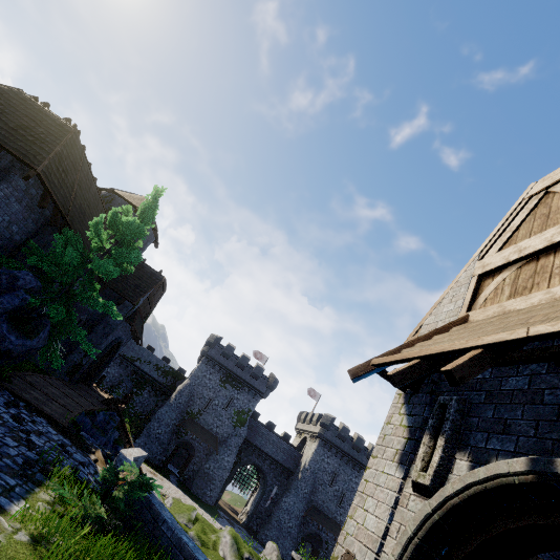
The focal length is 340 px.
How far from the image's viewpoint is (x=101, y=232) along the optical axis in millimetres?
13596

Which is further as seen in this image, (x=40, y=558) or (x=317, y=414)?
(x=317, y=414)

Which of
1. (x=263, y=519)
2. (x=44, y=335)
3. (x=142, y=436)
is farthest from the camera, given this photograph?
(x=263, y=519)

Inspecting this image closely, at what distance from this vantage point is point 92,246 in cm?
1432

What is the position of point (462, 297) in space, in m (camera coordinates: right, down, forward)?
(3.23, 0.30, 6.18)

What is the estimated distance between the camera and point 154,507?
759cm

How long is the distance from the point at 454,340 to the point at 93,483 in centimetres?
926

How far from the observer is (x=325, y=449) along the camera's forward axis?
48.0 metres

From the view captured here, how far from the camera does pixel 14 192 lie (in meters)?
11.2

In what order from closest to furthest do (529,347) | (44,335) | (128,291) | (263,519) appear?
(529,347), (44,335), (128,291), (263,519)

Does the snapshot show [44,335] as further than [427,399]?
Yes

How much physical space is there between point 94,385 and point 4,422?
2250 cm

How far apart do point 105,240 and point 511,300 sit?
14209 millimetres

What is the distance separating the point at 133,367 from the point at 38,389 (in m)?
36.0

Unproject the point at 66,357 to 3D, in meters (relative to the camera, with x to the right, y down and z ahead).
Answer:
(-13.17, 4.72, 20.09)

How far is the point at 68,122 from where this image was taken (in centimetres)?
1441

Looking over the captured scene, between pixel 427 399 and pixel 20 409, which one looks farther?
pixel 20 409

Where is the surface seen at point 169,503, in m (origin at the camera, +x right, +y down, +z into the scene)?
(-6.42, 12.82, 19.38)

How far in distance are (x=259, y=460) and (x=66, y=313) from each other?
4302 cm

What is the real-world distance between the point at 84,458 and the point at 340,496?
46021 mm

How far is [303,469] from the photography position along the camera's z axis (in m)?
46.8

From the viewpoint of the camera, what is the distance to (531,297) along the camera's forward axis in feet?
15.6

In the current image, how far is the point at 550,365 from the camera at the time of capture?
12.9 ft
